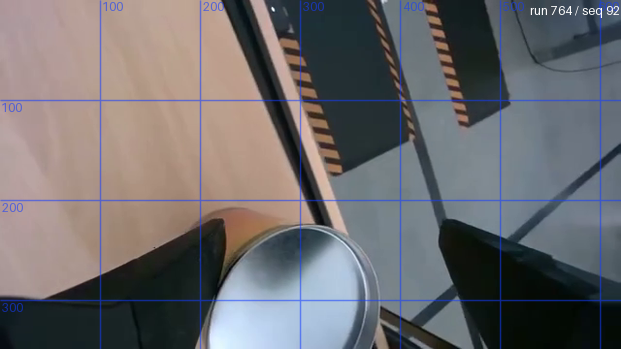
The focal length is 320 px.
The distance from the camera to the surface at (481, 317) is 85 millimeters.
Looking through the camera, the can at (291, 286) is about 129 millimeters away.
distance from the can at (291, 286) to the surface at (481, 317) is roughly 70 millimeters
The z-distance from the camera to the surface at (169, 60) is 181 millimeters.
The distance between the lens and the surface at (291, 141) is 245 millimeters.
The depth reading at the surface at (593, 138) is 2310 millimeters.
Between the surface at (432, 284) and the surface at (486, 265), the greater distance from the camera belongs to the surface at (432, 284).
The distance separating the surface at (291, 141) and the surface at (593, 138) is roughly 2977 millimeters.
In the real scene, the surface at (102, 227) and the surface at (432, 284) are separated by 1558 millimeters, point to point.
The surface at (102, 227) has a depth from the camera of 166 millimeters.
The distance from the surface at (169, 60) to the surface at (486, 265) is 185 millimeters.
